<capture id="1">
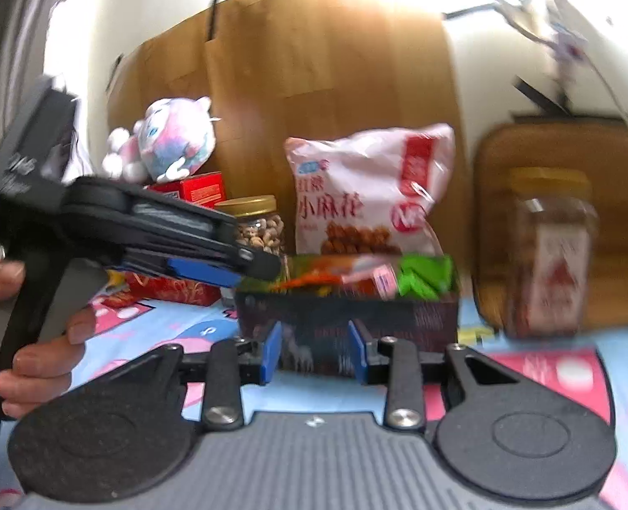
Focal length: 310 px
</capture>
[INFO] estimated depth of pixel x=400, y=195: 37 cm
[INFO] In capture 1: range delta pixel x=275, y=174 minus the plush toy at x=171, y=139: 7 cm
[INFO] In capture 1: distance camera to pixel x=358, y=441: 5 cm
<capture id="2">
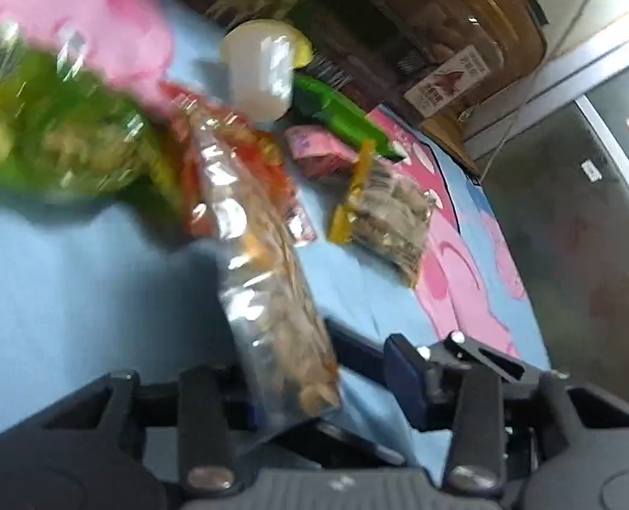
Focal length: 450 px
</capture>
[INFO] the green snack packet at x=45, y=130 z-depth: 11 cm
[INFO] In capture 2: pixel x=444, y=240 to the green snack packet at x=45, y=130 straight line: 34 cm
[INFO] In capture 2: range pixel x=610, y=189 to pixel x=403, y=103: 41 cm
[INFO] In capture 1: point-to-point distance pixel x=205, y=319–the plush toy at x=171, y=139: 28 cm
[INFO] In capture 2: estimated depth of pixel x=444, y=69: 43 cm
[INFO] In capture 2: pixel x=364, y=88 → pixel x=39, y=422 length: 33 cm
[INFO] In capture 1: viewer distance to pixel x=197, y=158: 45 cm
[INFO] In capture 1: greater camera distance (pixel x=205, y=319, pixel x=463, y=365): Pixel x=205, y=319
